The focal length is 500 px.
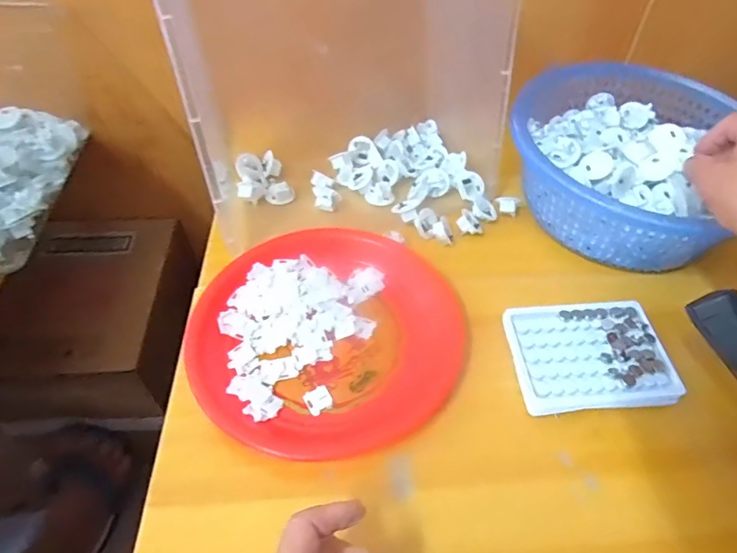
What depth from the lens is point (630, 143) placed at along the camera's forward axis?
50.9 cm

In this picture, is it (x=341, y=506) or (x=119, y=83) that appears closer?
(x=341, y=506)

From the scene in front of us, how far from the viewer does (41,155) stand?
0.590 meters

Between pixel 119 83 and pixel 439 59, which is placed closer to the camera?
pixel 439 59

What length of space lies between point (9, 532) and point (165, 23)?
79.6 cm

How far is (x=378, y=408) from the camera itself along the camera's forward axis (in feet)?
1.361

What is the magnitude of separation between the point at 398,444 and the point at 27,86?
2.204 ft

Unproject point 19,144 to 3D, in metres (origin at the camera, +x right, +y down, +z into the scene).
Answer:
(-0.383, -0.145, 0.580)

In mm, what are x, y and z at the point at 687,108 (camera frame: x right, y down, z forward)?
(371, -195, 561)

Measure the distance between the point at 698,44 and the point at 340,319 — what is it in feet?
2.271

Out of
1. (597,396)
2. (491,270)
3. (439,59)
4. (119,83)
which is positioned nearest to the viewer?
(597,396)

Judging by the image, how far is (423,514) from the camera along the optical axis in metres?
0.363

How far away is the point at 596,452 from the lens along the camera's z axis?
0.389 meters

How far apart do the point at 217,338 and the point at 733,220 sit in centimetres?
41.1

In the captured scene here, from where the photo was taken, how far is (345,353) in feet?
1.459

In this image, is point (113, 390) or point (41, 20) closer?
point (41, 20)

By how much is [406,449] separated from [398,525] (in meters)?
0.054

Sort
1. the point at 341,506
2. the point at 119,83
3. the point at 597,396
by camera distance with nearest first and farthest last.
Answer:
the point at 341,506
the point at 597,396
the point at 119,83

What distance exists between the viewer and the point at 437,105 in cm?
61.7

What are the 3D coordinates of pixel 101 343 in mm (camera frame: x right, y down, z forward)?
(-362, 92, 709)

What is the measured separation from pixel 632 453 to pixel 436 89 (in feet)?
1.474

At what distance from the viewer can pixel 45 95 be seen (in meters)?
0.700

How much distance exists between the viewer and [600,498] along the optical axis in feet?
1.203
